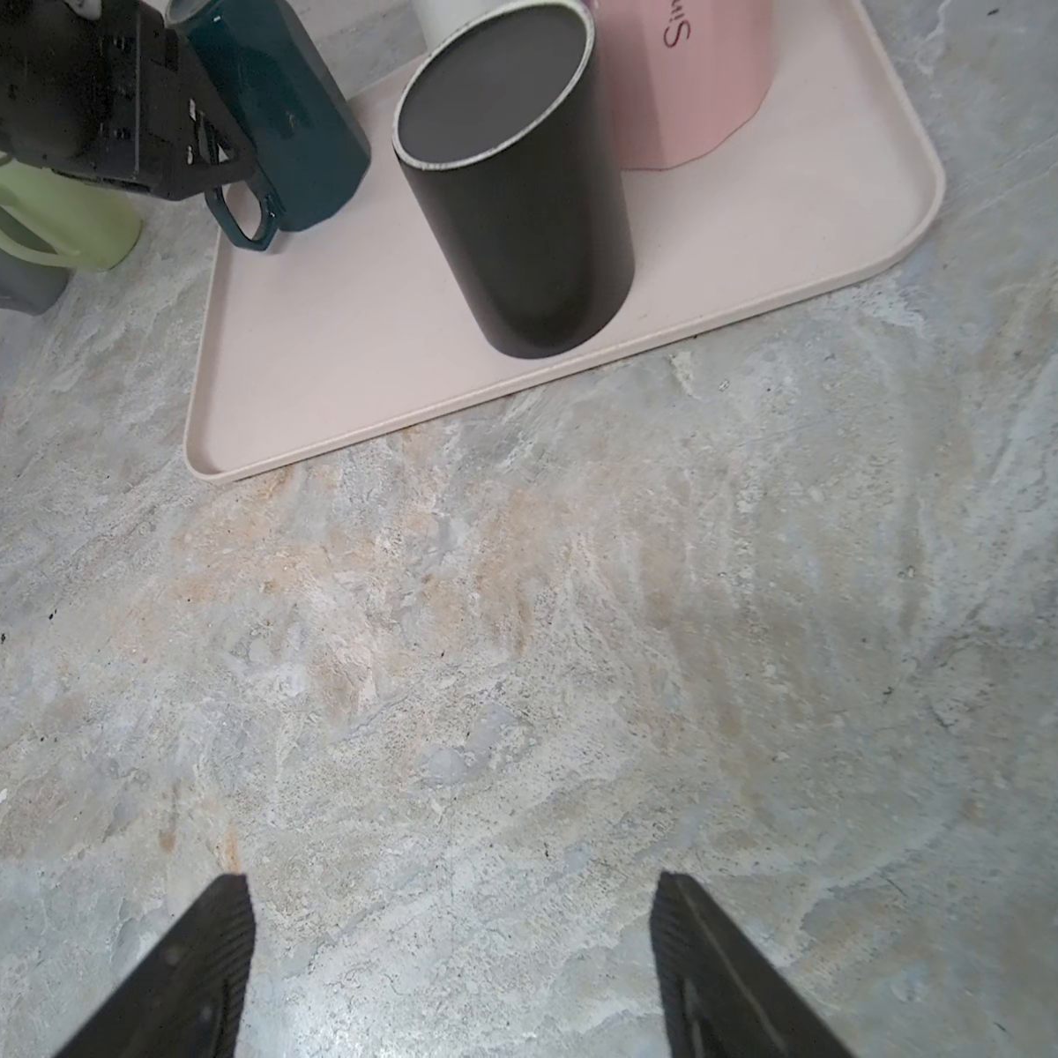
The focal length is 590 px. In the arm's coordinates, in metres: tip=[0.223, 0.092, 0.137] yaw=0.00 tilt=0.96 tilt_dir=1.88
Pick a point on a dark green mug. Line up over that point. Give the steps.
Dark green mug: pixel (257, 53)
Going straight down, the gripper lands at: (608, 875)
Error right in the image: about -0.138 m
Error up in the image: about 0.389 m
Image right, in the arm's axes = (cos(yaw), sin(yaw)) = (cos(0.00), sin(0.00)) = (1.000, 0.000)
Image up, in the arm's axes = (-sin(yaw), cos(yaw)) = (0.000, 1.000)
Move = error right * image right + error up * image up = -0.138 * (1.000, 0.000) + 0.389 * (0.000, 1.000) = (-0.138, 0.389) m
Goal = tip + move = (0.223, 0.092) + (-0.138, 0.389) = (0.085, 0.481) m
Length of the move = sqrt((-0.138)^2 + 0.389^2) = 0.413 m
Lined up before the move (within 0.02 m)? 0.413 >= 0.02, so no
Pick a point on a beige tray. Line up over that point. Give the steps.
Beige tray: pixel (346, 350)
Going straight down, the gripper lands at: (608, 875)
Error right in the image: about -0.126 m
Error up in the image: about 0.258 m
Image right, in the arm's axes = (cos(yaw), sin(yaw)) = (cos(0.00), sin(0.00)) = (1.000, 0.000)
Image up, in the arm's axes = (-sin(yaw), cos(yaw)) = (0.000, 1.000)
Move = error right * image right + error up * image up = -0.126 * (1.000, 0.000) + 0.258 * (0.000, 1.000) = (-0.126, 0.258) m
Goal = tip + move = (0.223, 0.092) + (-0.126, 0.258) = (0.097, 0.350) m
Length of the move = sqrt((-0.126)^2 + 0.258^2) = 0.287 m
Lined up before the move (within 0.02 m)? 0.287 >= 0.02, so no
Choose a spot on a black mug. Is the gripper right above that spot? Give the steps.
Black mug: pixel (504, 141)
Going straight down, the gripper lands at: (608, 875)
Error right in the image: about 0.006 m (measured parallel to the ground, though from here the point appears left of the landing spot)
Error up in the image: about 0.213 m
Image right, in the arm's axes = (cos(yaw), sin(yaw)) = (cos(0.00), sin(0.00)) = (1.000, 0.000)
Image up, in the arm's axes = (-sin(yaw), cos(yaw)) = (0.000, 1.000)
Move = error right * image right + error up * image up = 0.006 * (1.000, 0.000) + 0.213 * (0.000, 1.000) = (0.006, 0.213) m
Goal = tip + move = (0.223, 0.092) + (0.006, 0.213) = (0.229, 0.305) m
Length of the move = sqrt(0.006^2 + 0.213^2) = 0.213 m
Lined up (within 0.02 m)? 0.213 >= 0.02, so no
